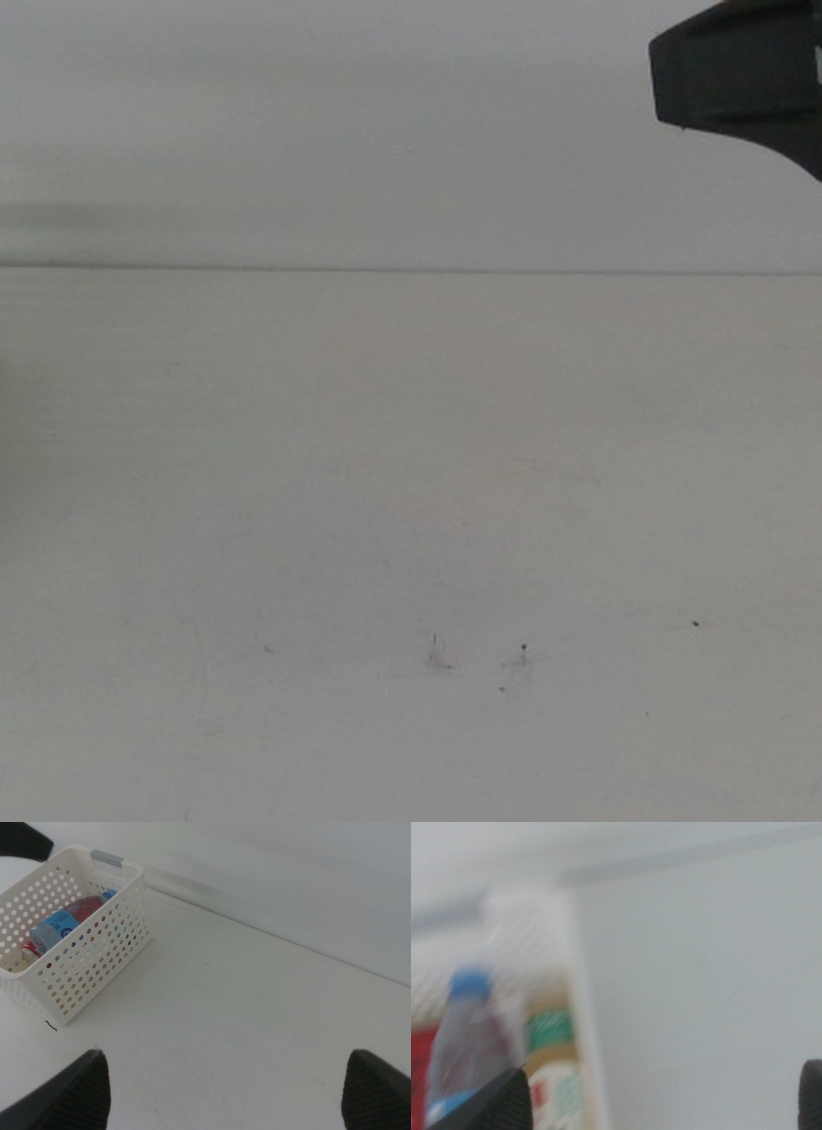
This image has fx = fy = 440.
Query: whats closer to the camera the spot at (x=566, y=1092) or the slim red can near (x=415, y=1076)
Result: the spot at (x=566, y=1092)
Query: Find the depth of the spot at (x=515, y=898). I need it in cm.
Result: about 30.6 centimetres
Query: What depth would a depth sensor at the camera report for the spot at (x=730, y=876)? I need it in cm.
Result: about 46.4 centimetres
Query: What's the depth to the spot at (x=590, y=875)? I need it in cm.
Result: about 47.1 centimetres
Query: Let me know the depth of the spot at (x=671, y=983). I need it in cm.
Result: about 42.9 centimetres
Query: Work out how far the spot at (x=730, y=876) is from the spot at (x=671, y=983). I need it in cm.
Result: about 13.6 centimetres
